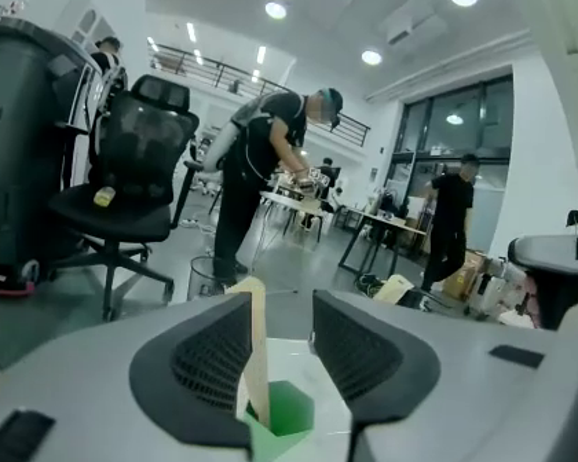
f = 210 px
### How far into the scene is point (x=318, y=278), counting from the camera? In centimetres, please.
I'd estimate 210.3 centimetres.

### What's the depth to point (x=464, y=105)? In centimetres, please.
Point (x=464, y=105) sits about 342.3 centimetres away.

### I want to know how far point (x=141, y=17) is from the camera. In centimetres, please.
Its depth is about 162.7 centimetres.

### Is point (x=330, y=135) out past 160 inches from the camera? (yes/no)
Yes

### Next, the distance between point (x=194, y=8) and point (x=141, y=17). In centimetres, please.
Somewhere around 418.4 centimetres.

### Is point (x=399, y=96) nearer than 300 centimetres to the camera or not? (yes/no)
No

